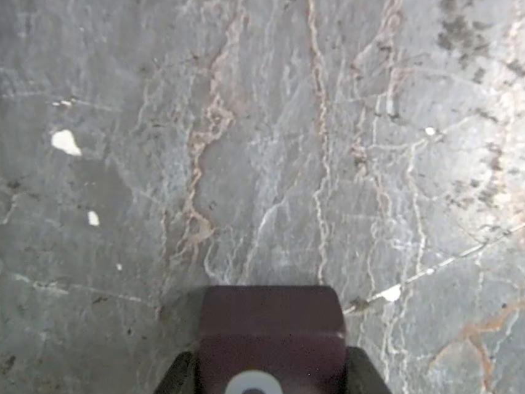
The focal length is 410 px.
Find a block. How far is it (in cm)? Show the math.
Location: (272, 329)
Endpoints: (198, 372), (343, 372)
Size in pixels = 343 - 198 = 145 px
True size: about 2.9 cm
Distance = focal length * true size / size in pixels = 410 * 2.9 / 145 = 8.2 cm
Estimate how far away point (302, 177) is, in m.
0.088
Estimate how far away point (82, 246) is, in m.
0.091
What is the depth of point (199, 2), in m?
0.079
